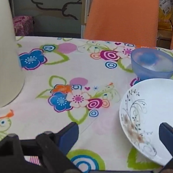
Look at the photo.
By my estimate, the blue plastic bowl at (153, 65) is 371mm from the camera.
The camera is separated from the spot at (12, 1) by 1337mm.
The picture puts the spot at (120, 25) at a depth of 813mm.
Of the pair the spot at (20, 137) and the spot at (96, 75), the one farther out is the spot at (96, 75).
